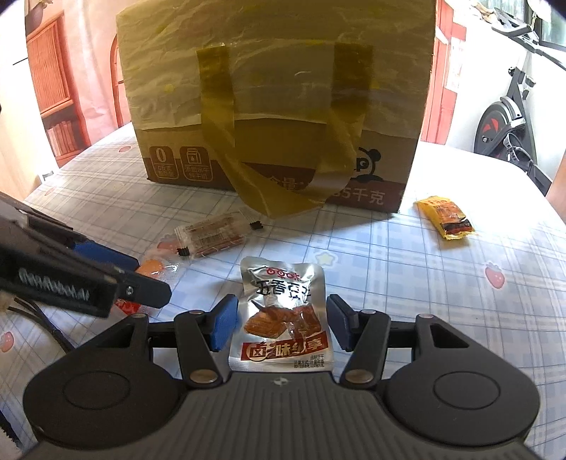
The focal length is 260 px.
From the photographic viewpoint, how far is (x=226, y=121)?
0.203 metres

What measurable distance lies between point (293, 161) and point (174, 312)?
0.525 feet

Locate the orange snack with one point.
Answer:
(152,265)

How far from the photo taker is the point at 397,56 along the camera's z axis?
0.145m

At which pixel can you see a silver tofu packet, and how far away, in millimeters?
(283, 311), 142 millimeters

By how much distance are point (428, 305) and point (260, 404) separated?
166 mm

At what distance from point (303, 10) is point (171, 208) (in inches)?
8.83

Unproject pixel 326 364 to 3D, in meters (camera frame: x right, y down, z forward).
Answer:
(0.024, 0.066, 0.123)

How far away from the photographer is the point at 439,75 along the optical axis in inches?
18.79

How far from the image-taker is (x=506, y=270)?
0.180m

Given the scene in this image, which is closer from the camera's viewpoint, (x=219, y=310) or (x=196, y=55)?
(x=219, y=310)

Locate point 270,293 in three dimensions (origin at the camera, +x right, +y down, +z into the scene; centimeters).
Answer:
(-0.5, 3.3, 14.9)

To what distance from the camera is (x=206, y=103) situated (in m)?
0.201

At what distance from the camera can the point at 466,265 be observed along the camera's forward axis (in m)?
0.189

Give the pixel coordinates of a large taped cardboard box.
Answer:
(276,88)

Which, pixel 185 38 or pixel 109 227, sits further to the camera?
pixel 109 227

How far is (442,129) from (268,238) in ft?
2.095

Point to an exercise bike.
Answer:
[506,117]

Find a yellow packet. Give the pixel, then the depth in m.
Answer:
(445,216), 0.219 m

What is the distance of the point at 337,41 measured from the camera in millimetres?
150

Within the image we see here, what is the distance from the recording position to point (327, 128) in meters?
0.192

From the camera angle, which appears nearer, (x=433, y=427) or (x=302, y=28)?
(x=433, y=427)
